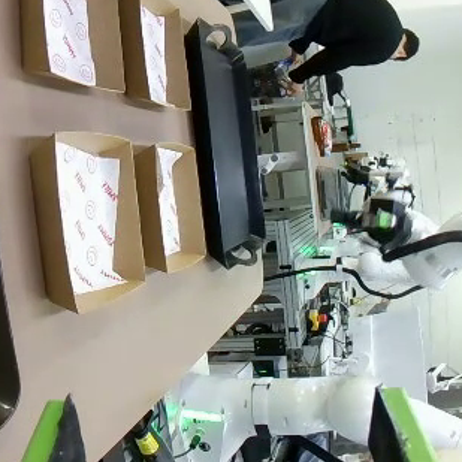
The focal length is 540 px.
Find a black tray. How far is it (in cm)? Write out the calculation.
Position in the image: (238, 211)
Endpoints: (212, 26), (238, 264)
Span in the image = sqrt((238 - 212)^2 + (264 - 26)^2) = 239 px
Actual span ≈ 41.5 cm
Distance = focal length * actual span / span in the image = 540 * 41.5 / 239 = 93.8 cm
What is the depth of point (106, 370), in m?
0.498
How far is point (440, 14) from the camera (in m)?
4.401
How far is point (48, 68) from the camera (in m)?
0.414
